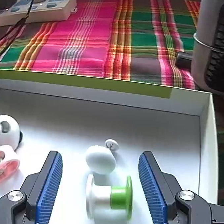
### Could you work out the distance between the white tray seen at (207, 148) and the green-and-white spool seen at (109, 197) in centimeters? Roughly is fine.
9 centimetres

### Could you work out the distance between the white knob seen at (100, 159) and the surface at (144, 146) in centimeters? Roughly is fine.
5 centimetres

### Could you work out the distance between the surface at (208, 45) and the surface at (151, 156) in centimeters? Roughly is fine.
12 centimetres

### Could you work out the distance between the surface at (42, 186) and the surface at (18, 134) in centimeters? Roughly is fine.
11 centimetres

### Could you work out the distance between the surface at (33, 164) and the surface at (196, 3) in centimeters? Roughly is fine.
42 centimetres

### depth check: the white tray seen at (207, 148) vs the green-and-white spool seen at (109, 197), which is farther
the white tray

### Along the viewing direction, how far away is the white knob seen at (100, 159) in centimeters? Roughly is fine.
15 centimetres

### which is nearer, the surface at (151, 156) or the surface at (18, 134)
the surface at (151, 156)

